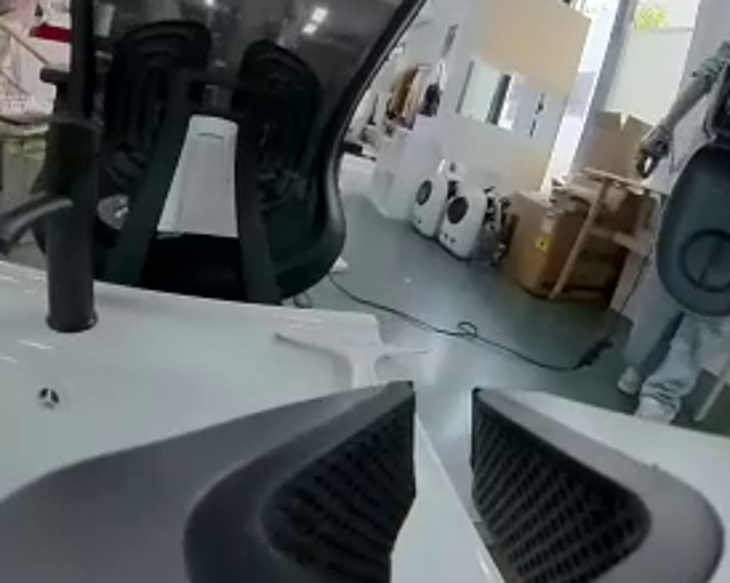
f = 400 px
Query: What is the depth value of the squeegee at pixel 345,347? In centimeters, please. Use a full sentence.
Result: The estimated depth of the squeegee at pixel 345,347 from the camera is 42.4 cm.
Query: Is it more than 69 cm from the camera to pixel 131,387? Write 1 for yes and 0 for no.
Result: 0
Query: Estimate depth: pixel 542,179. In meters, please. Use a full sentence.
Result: The camera sees pixel 542,179 at a depth of 2.909 m.
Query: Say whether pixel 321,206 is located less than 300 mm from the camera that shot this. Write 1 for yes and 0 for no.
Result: 0
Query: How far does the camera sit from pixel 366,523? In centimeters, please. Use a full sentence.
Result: The distance between the lens and pixel 366,523 is 10.2 cm.
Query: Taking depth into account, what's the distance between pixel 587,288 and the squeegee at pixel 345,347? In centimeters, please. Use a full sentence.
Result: As the crow flies, pixel 587,288 to the squeegee at pixel 345,347 is 212.2 cm.
